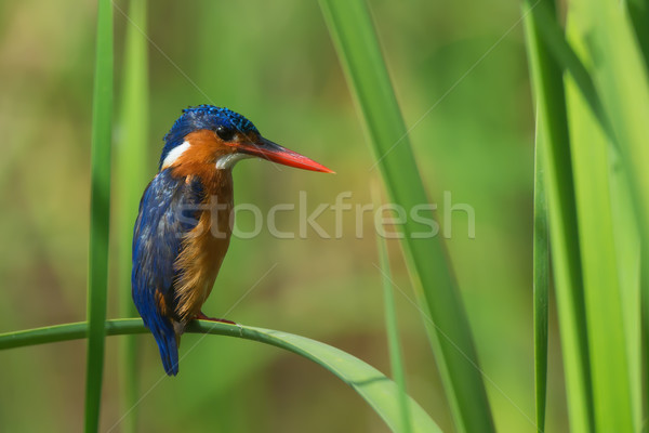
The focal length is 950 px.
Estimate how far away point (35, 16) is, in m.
0.497
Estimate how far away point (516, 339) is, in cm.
43.9
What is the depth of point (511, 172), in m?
0.455
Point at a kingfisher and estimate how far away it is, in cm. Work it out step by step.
Location: (191, 218)
Opposite edges: (166, 371), (228, 109)
Size in the image = sqrt((228 - 166)^2 + (371 - 109)^2) = 269 px
Real size ≈ 10.7 cm
Depth = focal length * real size / size in the image = 950 * 10.7 / 269 = 37.8 cm
